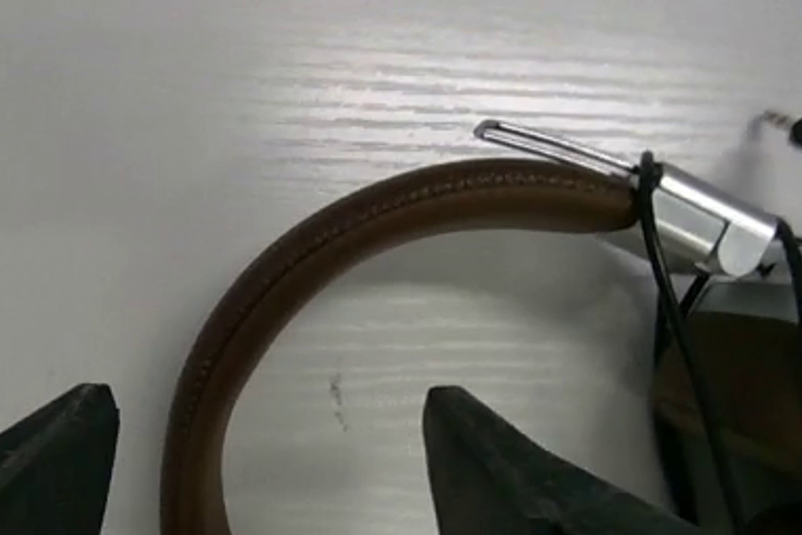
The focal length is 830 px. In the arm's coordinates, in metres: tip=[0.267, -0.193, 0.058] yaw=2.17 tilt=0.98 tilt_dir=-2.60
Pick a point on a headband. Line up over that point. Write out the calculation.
Headband: at (251, 321)
Spot straight below the gripper: (256, 396)
Offset right in the picture ~ -0.002 m
Offset up in the picture ~ 0.016 m
Picture right, in the arm's axes = (cos(yaw), sin(yaw)) = (cos(2.17), sin(2.17)) = (-0.564, 0.826)
Picture up, in the arm's axes = (-sin(yaw), cos(yaw)) = (-0.826, -0.564)
Move = offset right * picture right + offset up * picture up = -0.002 * (-0.564, 0.826) + 0.016 * (-0.826, -0.564) = (-0.012, -0.011) m
New position = tip + move = (0.267, -0.193) + (-0.012, -0.011) = (0.255, -0.204) m
Distance to move = sqrt((-0.012)**2 + (-0.011)**2) = 0.016 m
Lined up already (within 0.02 m)? 0.016 < 0.02, so yes
